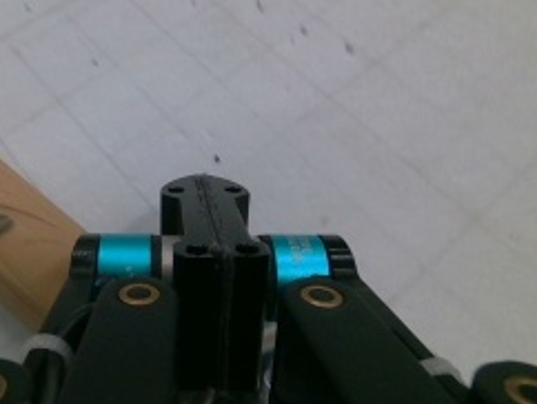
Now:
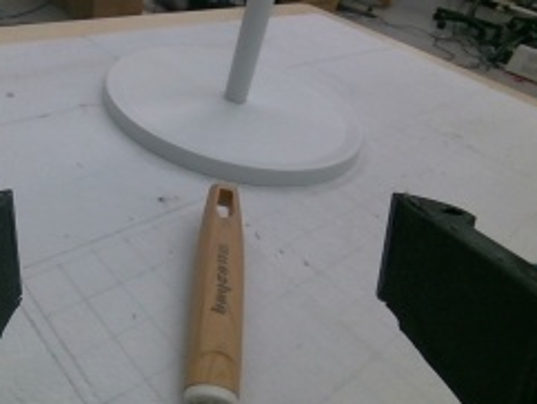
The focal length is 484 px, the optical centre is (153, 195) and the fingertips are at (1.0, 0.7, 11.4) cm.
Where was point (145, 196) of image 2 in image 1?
out of view
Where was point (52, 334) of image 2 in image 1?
out of view
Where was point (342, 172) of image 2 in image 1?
out of view
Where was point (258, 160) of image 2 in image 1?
out of view
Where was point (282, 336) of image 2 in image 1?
[295, 201]
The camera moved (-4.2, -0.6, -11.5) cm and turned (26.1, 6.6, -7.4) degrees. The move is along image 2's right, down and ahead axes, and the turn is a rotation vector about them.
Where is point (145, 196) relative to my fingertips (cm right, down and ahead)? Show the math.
Same point in image 1: out of view, so can't triangulate
Depth ~ 29.3 cm
Right of the camera = (x - centre x) * depth / focal length = (145 - 153) * 29.3 / 484 = -0.5 cm
Down from the camera = (y - centre y) * depth / focal length = (196 - 195) * 29.3 / 484 = 0.1 cm
From the fingertips = (right, down, depth) - fingertips = (-0.5, 0.1, 29.3) - (1.0, 0.7, 11.4) = (-1.5, -0.6, 17.9) cm
Between the fingers? no
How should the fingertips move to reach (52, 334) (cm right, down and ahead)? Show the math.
Same point in image 1: out of view, so can't triangulate
Depth ~ 20.7 cm
Right of the camera = (x - centre x) * depth / focal length = (52 - 153) * 20.7 / 484 = -4.3 cm
Down from the camera = (y - centre y) * depth / focal length = (334 - 195) * 20.7 / 484 = 5.9 cm
From the fingertips = (right, down, depth) - fingertips = (-4.3, 5.9, 20.7) - (1.0, 0.7, 11.4) = (-5.3, 5.2, 9.3) cm
Between the fingers? no
